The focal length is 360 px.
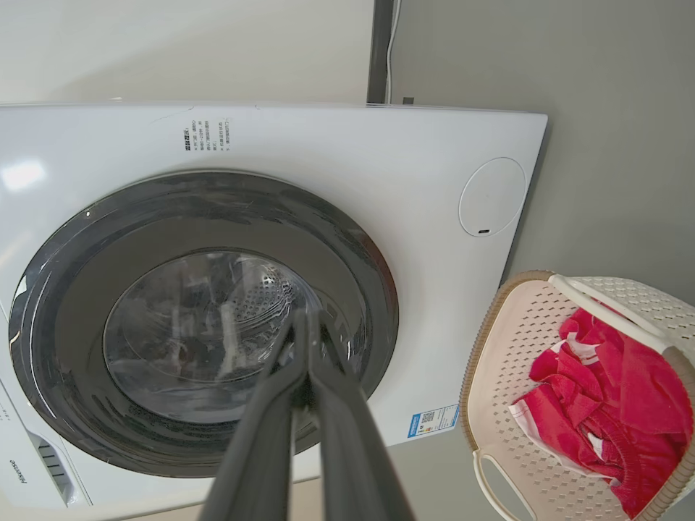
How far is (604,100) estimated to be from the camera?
46.4 cm

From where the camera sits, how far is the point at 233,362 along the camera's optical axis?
535mm

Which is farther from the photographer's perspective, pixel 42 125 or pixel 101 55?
pixel 101 55

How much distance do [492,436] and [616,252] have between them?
0.937ft

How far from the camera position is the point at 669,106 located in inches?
15.60

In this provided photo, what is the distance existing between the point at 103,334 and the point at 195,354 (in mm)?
136

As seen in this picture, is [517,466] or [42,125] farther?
[517,466]

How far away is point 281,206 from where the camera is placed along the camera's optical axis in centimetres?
40.6

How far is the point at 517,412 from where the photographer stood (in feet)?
1.711

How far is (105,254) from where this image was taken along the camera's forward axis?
344 mm

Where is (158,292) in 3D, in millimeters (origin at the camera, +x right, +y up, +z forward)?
(-237, -39, 422)

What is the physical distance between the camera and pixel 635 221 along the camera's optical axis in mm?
443

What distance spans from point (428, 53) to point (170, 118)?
63.5 centimetres

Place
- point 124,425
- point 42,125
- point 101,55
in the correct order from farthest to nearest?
1. point 101,55
2. point 124,425
3. point 42,125

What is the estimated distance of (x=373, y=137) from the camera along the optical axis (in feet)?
1.508

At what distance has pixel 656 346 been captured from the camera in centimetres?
28.3

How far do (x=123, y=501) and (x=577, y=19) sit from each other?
99.9cm

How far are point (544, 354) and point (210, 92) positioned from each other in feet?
2.482

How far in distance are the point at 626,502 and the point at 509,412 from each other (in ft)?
0.511

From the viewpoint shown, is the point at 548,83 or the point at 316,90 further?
the point at 316,90

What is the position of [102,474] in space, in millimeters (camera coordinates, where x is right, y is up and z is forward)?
(-413, -362, 528)

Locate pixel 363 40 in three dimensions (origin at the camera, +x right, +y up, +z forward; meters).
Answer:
(0.032, 0.471, 0.808)

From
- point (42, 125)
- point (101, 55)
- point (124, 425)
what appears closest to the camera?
point (42, 125)
